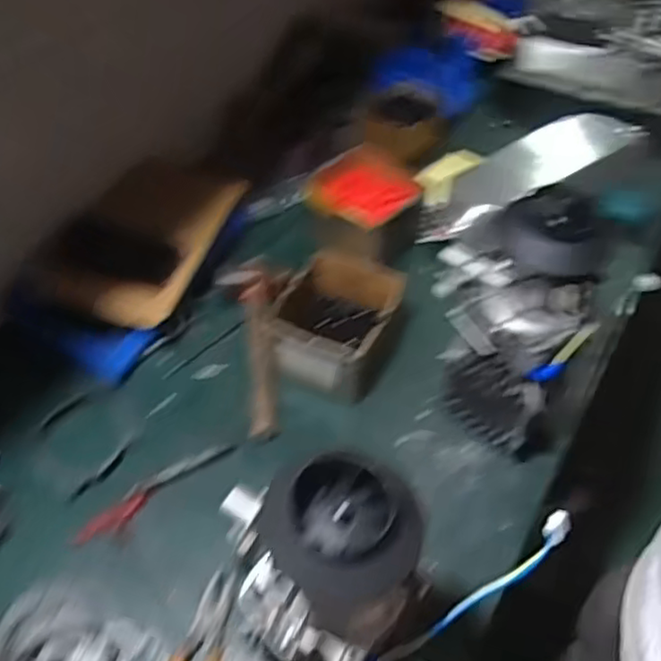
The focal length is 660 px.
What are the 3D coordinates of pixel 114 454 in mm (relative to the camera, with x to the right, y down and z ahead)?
(-260, 149, 802)

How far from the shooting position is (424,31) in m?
1.449

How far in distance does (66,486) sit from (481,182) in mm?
811

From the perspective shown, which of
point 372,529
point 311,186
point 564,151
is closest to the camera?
point 372,529

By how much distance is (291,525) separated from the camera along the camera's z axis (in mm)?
422

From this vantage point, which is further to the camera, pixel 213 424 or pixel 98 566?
pixel 213 424

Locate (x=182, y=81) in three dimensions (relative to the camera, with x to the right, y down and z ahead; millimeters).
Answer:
(-270, -454, 1207)

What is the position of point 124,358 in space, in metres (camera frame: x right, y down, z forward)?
(-0.269, 0.037, 0.868)

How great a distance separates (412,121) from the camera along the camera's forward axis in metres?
1.200

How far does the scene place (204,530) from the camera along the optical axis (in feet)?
2.478

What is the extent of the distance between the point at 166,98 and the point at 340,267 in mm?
599

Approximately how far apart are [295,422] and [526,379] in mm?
296

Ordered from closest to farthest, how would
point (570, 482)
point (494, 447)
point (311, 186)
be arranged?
1. point (494, 447)
2. point (311, 186)
3. point (570, 482)

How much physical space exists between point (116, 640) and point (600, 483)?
1309 mm

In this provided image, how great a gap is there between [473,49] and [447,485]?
3.192 feet

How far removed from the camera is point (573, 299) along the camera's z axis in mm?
688

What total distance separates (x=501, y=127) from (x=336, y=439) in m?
0.756

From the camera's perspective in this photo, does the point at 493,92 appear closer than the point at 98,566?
No

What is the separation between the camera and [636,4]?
1186mm

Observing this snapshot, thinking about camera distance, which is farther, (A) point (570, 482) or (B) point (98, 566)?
(A) point (570, 482)

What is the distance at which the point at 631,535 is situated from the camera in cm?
161.8

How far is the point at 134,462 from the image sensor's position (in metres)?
0.805

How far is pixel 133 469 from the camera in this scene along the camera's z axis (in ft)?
2.625
